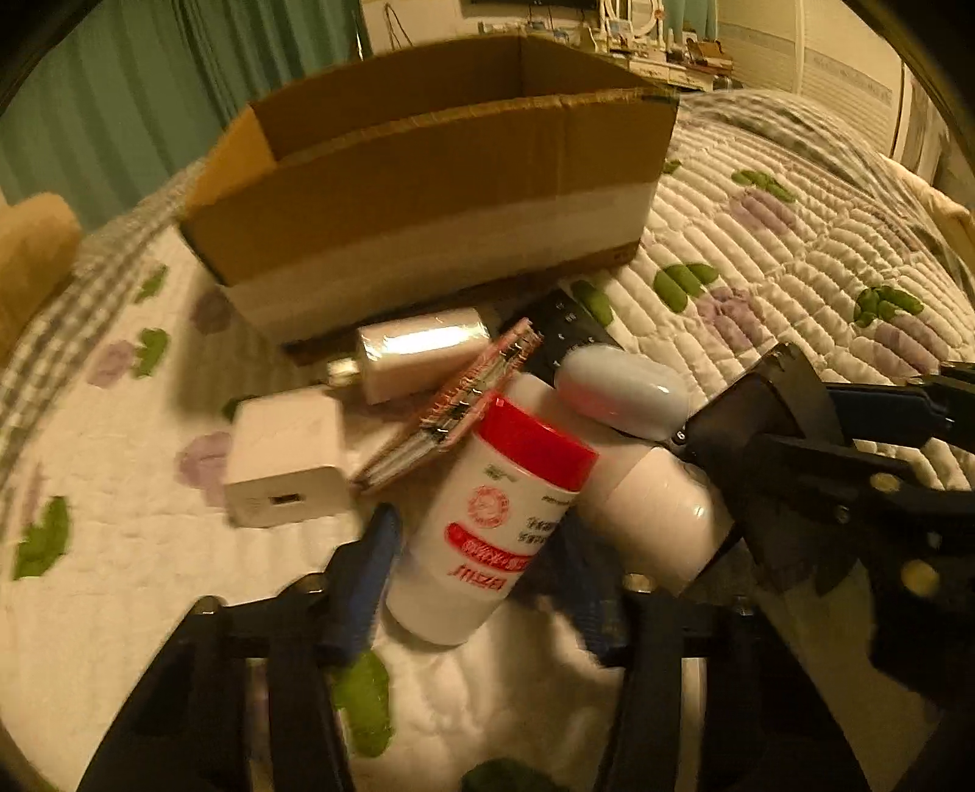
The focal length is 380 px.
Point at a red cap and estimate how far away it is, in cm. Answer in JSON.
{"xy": [535, 445], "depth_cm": 9.2}
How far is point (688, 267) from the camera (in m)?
0.19
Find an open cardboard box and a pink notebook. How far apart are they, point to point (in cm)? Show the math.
Open cardboard box: pixel (439, 183), depth ~ 11.6 cm
Pink notebook: pixel (451, 409), depth ~ 10.6 cm
Gap in the image plane ~ 8.2 cm
Depth gap = 11.6 - 10.6 = 1.0 cm
Straight-line distance = sqrt(gap in the image plane**2 + depth gap**2) = sqrt(8.2**2 + 1.0**2) = 8.3 cm
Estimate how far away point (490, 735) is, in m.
0.09
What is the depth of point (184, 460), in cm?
13.5
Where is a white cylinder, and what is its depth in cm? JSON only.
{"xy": [659, 518], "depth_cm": 9.3}
